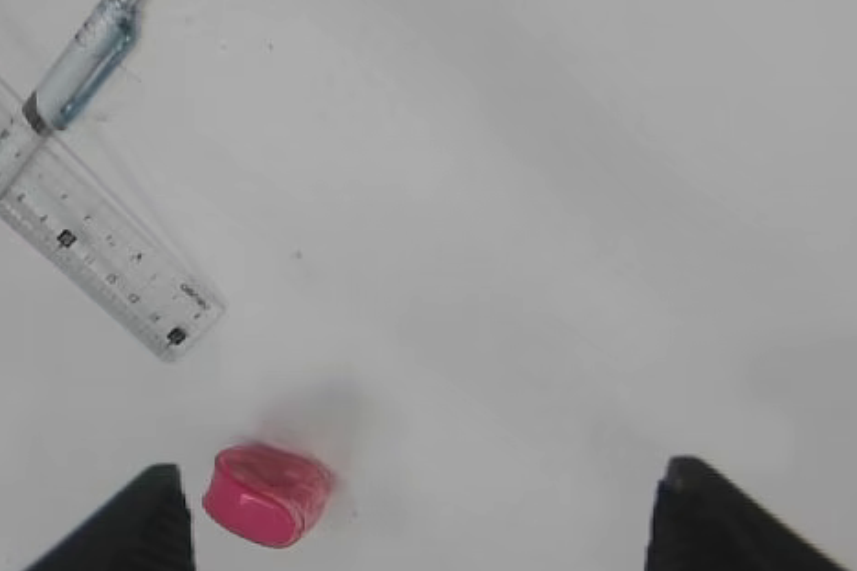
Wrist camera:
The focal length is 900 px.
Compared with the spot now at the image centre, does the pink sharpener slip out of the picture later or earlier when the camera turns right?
earlier
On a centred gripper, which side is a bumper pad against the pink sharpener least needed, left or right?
right
